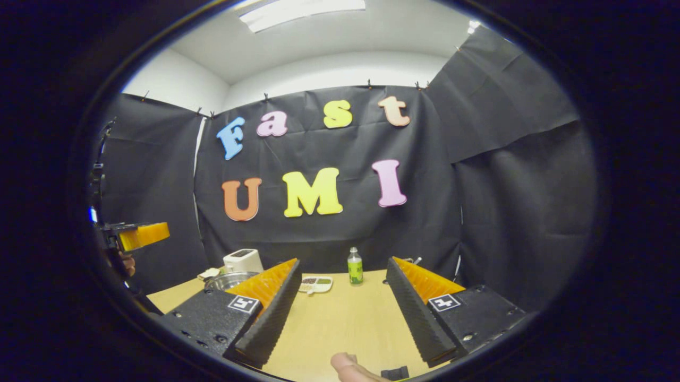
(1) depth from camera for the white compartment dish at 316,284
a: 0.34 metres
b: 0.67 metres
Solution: b
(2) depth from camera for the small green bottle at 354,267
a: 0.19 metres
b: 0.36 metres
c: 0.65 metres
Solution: c
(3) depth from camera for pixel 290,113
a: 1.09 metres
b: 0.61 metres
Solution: a
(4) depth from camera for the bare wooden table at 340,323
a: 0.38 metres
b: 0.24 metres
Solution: a
